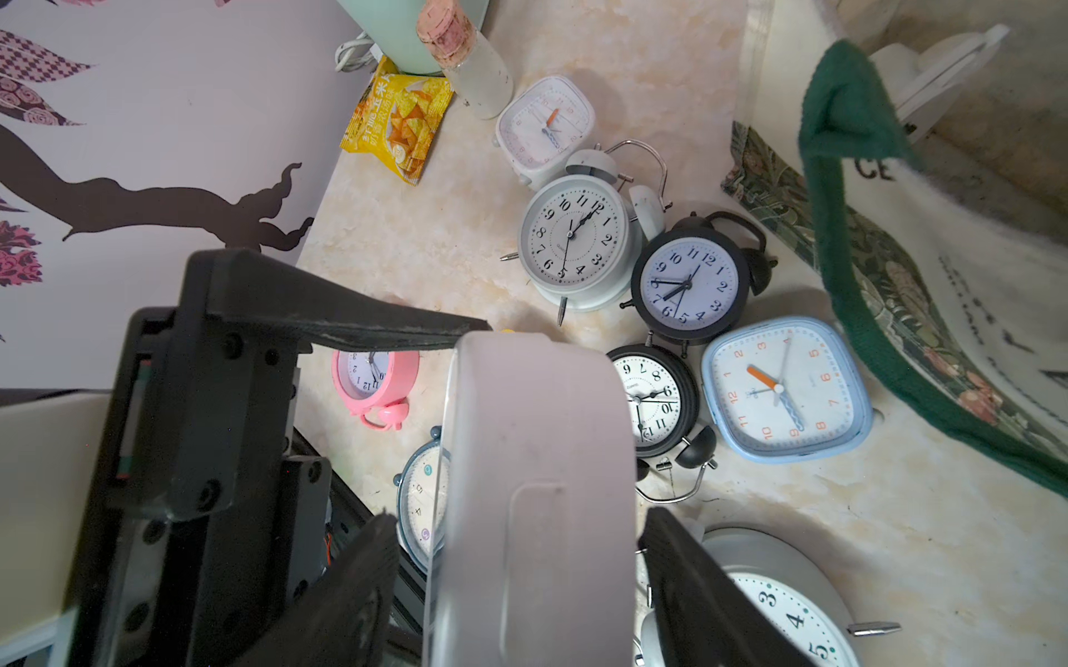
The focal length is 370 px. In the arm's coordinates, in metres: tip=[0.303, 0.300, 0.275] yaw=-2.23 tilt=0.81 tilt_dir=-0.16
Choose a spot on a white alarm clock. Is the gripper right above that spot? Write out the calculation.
White alarm clock: at (547, 121)
Where the gripper would land: (648, 455)
Offset right in the image ≈ -0.079 m
Offset up in the image ≈ 0.298 m
Image right, in the arm's axes = (cos(yaw), sin(yaw)) = (cos(-2.23), sin(-2.23)) = (-0.612, -0.790)
Image up, in the arm's axes = (-sin(yaw), cos(yaw)) = (0.790, -0.612)
Move = offset right × image right + offset up × image up = -0.079 × (-0.612, -0.790) + 0.298 × (0.790, -0.612) = (0.284, -0.120) m
New position = tip + move = (0.303, 0.300) + (0.284, -0.120) = (0.587, 0.180) m
Distance to move = √(0.284² + (-0.120)²) = 0.308 m
Lined up (within 0.02 m)? 0.308 ≥ 0.02, so no
